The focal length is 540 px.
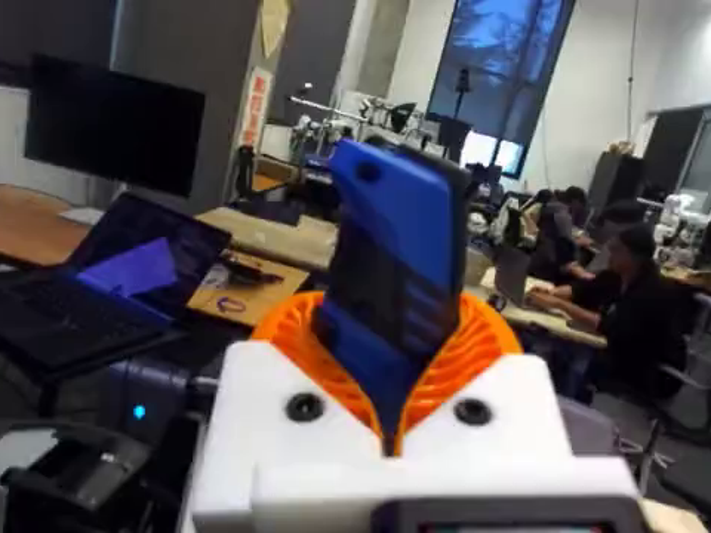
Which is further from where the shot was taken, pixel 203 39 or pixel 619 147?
pixel 619 147

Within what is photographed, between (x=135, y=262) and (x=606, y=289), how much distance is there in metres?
2.06

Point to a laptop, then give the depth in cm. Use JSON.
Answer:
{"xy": [73, 302], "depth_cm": 95.2}

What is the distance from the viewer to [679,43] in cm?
579.2

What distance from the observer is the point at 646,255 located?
2156 mm

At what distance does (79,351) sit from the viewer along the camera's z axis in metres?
0.82

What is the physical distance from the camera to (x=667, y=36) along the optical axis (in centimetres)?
583.7

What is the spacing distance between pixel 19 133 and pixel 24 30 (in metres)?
0.39

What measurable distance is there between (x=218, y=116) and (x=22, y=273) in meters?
1.94

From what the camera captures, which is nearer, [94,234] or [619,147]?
[94,234]

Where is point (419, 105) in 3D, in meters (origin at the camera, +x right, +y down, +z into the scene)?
(0.740, -1.841, 6.142)

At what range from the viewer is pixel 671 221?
464.0 cm

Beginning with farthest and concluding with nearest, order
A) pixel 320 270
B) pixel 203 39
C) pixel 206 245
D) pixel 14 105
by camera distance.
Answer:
1. pixel 203 39
2. pixel 14 105
3. pixel 320 270
4. pixel 206 245

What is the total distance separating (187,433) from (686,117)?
20.986 ft

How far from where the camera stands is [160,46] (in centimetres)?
271.2

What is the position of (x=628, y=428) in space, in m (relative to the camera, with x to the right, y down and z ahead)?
(1.418, 0.842, 2.763)

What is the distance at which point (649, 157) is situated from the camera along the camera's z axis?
19.090 feet

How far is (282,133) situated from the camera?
4222 mm
